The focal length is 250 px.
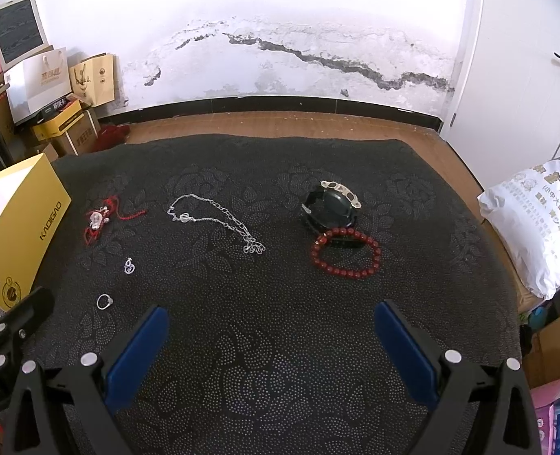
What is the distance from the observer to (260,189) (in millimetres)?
336

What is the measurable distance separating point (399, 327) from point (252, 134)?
1.33 m

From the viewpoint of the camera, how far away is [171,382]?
0.18 meters

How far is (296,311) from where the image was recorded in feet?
0.75

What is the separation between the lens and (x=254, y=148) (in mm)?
403

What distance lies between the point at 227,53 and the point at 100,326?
4.883 feet

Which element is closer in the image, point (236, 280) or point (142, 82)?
point (236, 280)

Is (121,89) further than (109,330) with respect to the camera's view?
Yes

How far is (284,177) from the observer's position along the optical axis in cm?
35.3

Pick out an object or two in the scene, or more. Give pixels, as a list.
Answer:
- red beaded bracelet [346, 253]
- black round bracelet [330, 209]
- white printed bag [535, 221]

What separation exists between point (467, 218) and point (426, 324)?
0.21m

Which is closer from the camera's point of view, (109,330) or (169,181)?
(109,330)

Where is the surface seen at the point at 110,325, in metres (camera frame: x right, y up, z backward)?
(-0.178, -0.102, -0.204)

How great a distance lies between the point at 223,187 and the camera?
0.34 m

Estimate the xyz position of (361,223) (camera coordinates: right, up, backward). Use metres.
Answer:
(0.101, 0.005, -0.302)

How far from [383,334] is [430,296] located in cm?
18.7

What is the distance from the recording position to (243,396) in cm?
17.5

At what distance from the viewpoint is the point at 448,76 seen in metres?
1.17
